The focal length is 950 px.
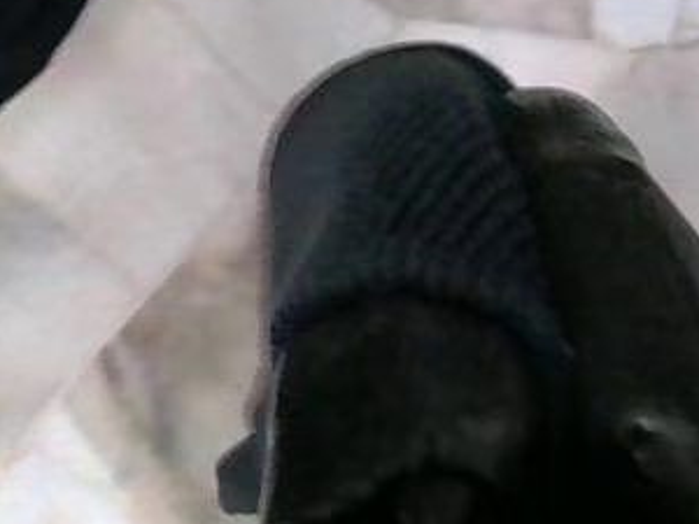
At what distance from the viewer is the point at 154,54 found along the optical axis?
0.755 m

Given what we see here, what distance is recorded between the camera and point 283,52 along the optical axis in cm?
75.1

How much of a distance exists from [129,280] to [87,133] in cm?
12.7

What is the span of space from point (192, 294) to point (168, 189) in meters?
0.085

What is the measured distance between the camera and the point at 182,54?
29.69 inches

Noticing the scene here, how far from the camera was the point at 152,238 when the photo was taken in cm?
72.0

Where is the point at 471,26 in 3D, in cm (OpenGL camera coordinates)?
(9.9, 19.1, -74.6)

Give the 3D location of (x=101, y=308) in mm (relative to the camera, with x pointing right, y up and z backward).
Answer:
(-186, -33, -710)

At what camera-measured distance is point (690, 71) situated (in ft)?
2.383

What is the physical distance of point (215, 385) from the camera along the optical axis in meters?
0.693

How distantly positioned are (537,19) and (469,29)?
55mm

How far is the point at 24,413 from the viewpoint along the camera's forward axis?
2.283ft

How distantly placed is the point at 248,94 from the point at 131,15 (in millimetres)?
126

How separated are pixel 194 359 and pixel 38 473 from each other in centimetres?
13.4

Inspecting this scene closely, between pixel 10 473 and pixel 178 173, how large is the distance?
9.77 inches

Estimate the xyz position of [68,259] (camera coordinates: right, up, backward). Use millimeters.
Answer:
(-215, 3, -720)

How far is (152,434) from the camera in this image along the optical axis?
688 mm

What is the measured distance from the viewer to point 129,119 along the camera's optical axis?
743 millimetres
